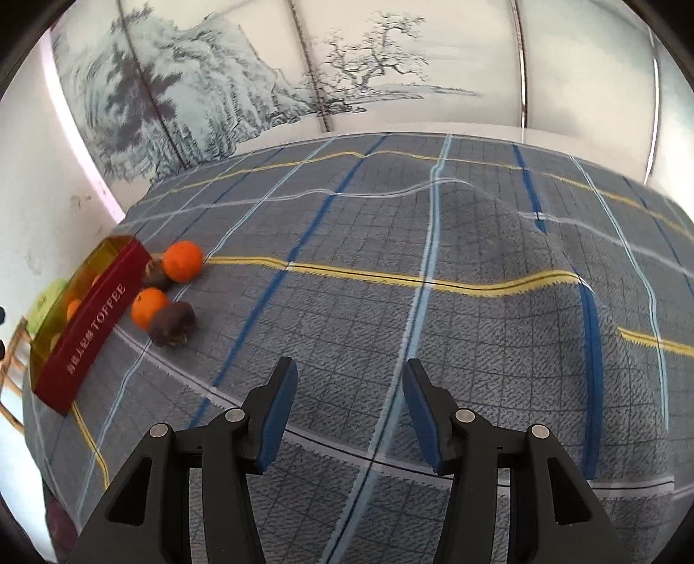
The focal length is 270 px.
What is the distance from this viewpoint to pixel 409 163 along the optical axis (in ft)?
0.944

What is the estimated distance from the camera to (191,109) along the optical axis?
0.536m

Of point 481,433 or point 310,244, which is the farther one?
point 310,244

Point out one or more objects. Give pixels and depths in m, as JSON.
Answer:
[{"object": "coarse woven checked cloth", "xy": [434, 326], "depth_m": 0.143}]

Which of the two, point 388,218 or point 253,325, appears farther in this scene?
point 388,218

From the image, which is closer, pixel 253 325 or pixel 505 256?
pixel 505 256

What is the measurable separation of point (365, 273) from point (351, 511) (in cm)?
14.4

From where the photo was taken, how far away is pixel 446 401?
8.1 cm

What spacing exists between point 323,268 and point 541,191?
0.782 feet

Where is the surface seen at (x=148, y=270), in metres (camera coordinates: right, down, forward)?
(-0.200, -0.023, 0.212)

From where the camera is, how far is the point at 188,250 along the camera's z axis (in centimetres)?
21.2

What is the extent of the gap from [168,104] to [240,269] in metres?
0.763

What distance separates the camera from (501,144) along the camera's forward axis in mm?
305

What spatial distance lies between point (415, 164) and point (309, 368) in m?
0.259

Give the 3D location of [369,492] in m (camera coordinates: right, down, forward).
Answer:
(0.009, 0.087, 0.093)

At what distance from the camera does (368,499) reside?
0.299ft

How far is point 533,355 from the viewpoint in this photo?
11.1cm

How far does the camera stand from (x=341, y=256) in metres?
0.198
